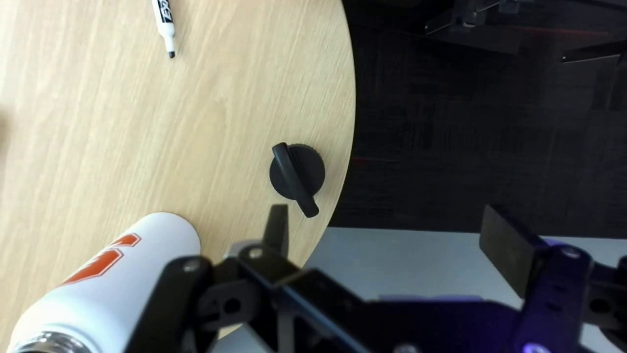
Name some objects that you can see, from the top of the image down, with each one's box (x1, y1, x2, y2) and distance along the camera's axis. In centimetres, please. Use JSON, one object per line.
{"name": "black plastic knob", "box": [269, 143, 325, 218], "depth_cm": 39.4}
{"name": "white bottle", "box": [7, 212, 200, 353], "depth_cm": 28.1}

